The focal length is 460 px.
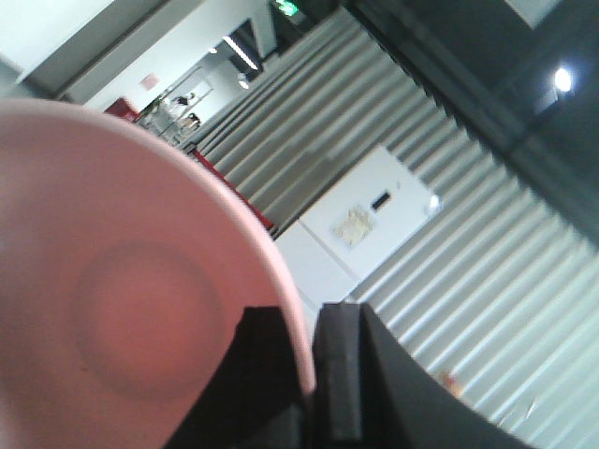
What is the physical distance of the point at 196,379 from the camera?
0.157 metres

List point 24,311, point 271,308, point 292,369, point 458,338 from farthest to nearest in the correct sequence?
point 458,338, point 24,311, point 271,308, point 292,369

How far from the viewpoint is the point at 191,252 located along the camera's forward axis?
15.3 cm

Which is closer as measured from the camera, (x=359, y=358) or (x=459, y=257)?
(x=359, y=358)

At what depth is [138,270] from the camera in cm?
15.8

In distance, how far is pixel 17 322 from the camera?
15.1 centimetres

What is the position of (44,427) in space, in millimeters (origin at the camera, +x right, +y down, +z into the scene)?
(-80, 68, 147)

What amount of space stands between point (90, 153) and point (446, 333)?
9.910 ft

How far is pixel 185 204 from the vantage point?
0.138 m

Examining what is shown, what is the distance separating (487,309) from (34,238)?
308.9 cm

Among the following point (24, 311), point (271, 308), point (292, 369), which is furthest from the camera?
point (24, 311)

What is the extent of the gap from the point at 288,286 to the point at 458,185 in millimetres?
3112

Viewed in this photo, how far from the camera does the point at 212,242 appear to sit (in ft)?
0.476

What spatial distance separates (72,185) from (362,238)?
2.833m

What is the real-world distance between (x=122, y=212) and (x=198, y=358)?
0.055m

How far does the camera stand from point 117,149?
0.121 m

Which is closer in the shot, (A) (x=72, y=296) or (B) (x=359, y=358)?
(B) (x=359, y=358)

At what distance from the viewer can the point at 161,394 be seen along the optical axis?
0.518 ft

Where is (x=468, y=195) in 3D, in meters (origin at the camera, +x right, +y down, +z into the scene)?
(1.127, -0.116, 3.041)

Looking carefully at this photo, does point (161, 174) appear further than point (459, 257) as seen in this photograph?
No

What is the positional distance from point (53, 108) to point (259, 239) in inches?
2.33

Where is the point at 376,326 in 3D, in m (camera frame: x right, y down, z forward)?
(0.017, 0.024, 0.099)

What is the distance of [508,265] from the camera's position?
294.5 cm
